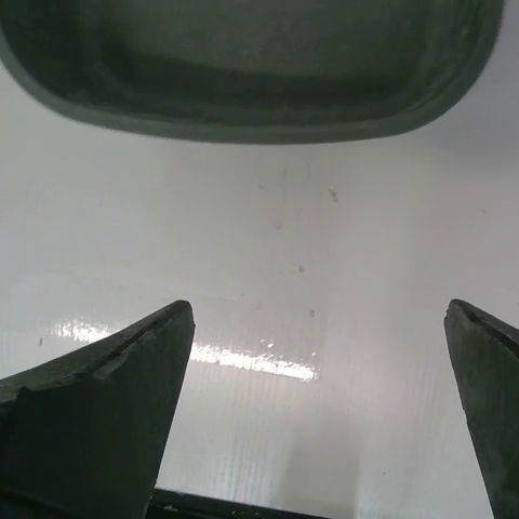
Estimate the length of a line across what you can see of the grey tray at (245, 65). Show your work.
Actual span ≈ 23.2 cm
Opposite edges: (9, 72), (480, 72)
Span in the image = 480 - 9 = 471 px
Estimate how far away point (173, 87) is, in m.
0.264
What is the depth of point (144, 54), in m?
0.262
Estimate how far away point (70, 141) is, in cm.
27.6
